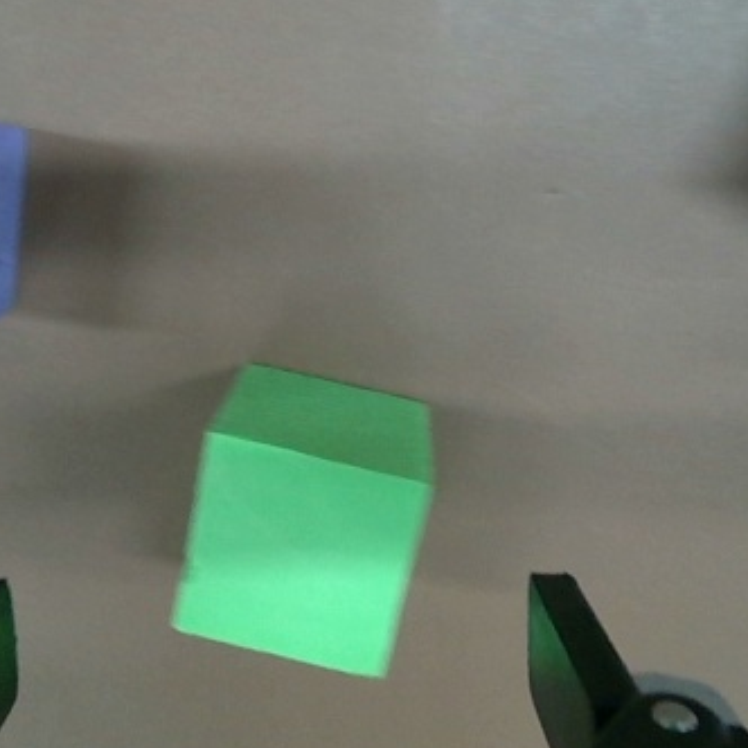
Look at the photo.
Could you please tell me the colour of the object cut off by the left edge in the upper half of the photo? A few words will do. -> Blue, slightly purplish
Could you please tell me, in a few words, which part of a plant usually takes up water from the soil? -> The roots
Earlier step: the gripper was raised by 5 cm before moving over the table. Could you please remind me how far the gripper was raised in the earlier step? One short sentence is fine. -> The gripper was raised by 5 cm.
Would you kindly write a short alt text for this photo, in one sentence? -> A green block sits on a plain greyish-brown surface between the dark fingers of a gripper.
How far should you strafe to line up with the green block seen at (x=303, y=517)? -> 0.5 centimeters right
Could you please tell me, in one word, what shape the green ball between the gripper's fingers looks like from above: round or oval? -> Cube
